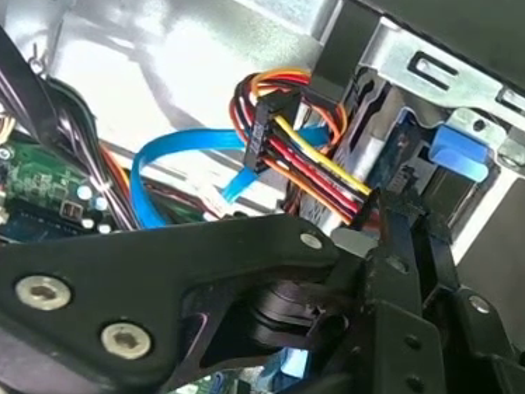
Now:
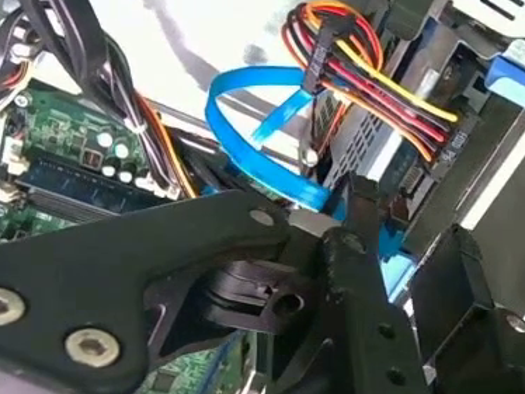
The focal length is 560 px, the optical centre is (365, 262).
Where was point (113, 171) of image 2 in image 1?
[92, 224]
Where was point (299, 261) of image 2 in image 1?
moved
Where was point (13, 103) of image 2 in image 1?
out of view
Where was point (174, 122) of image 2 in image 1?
[156, 175]
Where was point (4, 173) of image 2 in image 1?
out of view
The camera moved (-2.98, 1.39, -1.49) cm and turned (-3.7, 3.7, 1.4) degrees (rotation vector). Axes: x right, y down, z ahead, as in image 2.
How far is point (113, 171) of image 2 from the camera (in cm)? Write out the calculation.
In image 1: (92, 224)
Lens distortion: small
Corrected for the turn = (92, 224) rotated by (3.7, -3.7, -1.4) degrees = (42, 193)
Parallax in x = 42 - 113 = -71 px
Pixels from centre = 42 - 365 = -323 px
Depth = (focal length · move right - pixels from centre · move ahead) / parallax = (560 · (-2.98) - (-323) · (-1.49)) / (-71) = (-1668.8 - 481.27) / (-71) = -2150.07 / (-71) = 30.3 cm
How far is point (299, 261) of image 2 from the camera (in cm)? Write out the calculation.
In image 1: it moved, so can't triangulate
Depth by eye ≈ 10.9 cm
